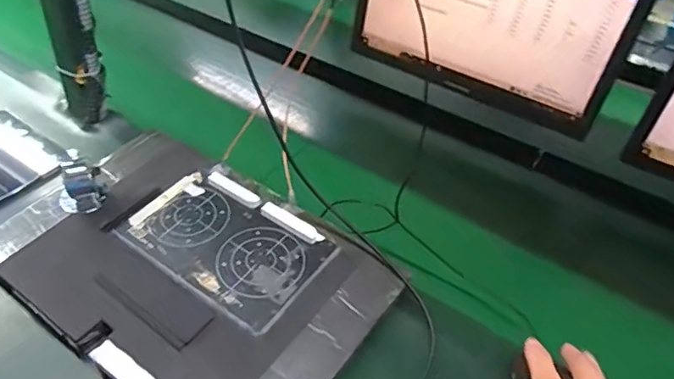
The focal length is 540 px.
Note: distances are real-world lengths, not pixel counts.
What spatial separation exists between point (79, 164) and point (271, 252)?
0.228 meters

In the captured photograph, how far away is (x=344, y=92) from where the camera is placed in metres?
0.965

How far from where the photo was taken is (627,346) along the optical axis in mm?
596

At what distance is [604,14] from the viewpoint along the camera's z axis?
2.097 ft

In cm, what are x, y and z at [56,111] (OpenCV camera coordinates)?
(-40.5, -11.2, 74.1)

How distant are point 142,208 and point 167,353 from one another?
18.2 centimetres

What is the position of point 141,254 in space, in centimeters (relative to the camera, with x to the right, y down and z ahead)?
(-20.3, 6.7, 53.9)

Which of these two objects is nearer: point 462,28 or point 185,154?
point 185,154

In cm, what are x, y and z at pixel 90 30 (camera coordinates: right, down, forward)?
(-31.0, -19.9, 64.7)

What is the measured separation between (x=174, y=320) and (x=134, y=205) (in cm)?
15.6

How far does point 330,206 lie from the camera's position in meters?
0.593

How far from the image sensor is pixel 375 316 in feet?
1.693

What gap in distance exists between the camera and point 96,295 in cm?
50.4

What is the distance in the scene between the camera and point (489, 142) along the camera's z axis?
0.939m

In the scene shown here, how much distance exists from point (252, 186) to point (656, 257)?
1.702 feet

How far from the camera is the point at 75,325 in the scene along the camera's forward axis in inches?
18.97

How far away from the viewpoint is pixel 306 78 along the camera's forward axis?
951 millimetres

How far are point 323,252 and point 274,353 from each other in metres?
0.123

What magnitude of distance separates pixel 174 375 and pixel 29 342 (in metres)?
0.164

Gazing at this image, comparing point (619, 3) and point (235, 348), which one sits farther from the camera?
point (619, 3)

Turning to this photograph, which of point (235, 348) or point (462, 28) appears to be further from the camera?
point (462, 28)

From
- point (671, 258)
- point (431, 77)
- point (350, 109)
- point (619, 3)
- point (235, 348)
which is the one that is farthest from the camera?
point (350, 109)

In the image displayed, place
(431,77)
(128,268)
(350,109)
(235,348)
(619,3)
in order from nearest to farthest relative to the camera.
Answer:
(235,348)
(128,268)
(619,3)
(431,77)
(350,109)
